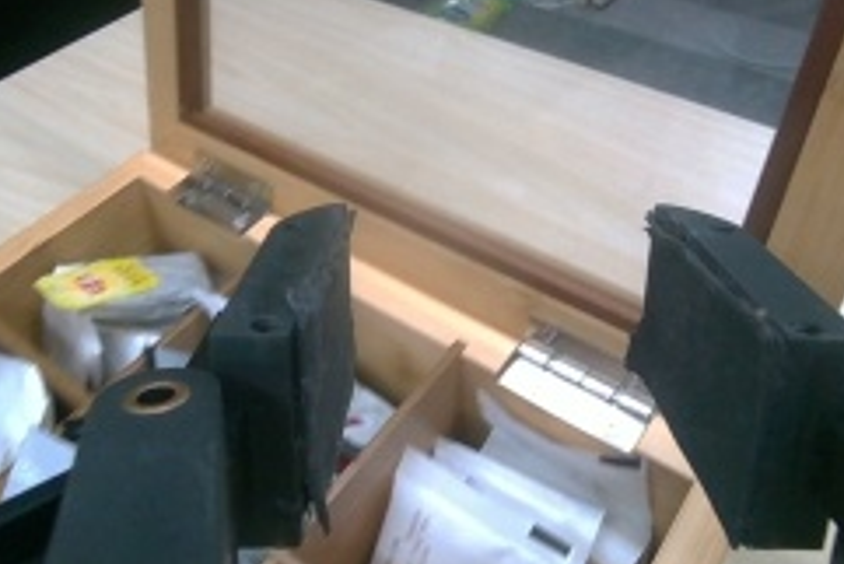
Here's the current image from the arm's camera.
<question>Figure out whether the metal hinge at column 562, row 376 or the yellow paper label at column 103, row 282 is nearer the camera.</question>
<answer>metal hinge</answer>
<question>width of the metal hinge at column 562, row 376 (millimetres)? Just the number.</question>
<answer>20</answer>
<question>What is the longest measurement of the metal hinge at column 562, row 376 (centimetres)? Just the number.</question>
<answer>3.8</answer>
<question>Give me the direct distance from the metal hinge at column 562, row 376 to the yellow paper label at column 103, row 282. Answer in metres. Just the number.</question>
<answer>0.146</answer>
